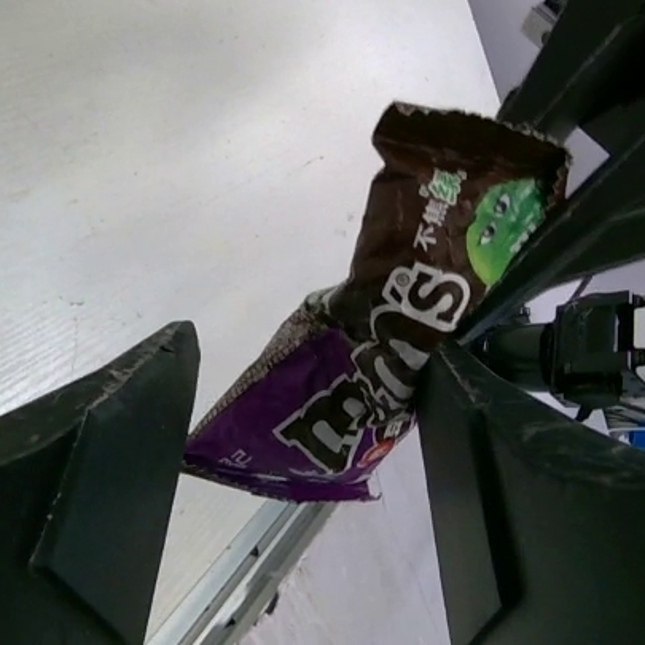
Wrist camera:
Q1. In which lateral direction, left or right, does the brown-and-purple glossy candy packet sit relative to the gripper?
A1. Right

